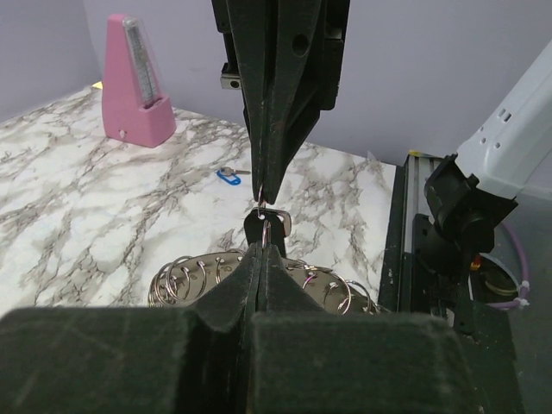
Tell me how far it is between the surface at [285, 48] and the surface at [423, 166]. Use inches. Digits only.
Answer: 22.6
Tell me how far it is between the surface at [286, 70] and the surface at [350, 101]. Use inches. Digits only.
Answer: 21.2
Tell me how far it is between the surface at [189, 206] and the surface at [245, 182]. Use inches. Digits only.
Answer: 4.2
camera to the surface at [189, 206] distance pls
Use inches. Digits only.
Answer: 19.6
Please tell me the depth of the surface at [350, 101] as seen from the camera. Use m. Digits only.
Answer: 0.666
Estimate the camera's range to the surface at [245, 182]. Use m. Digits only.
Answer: 0.558
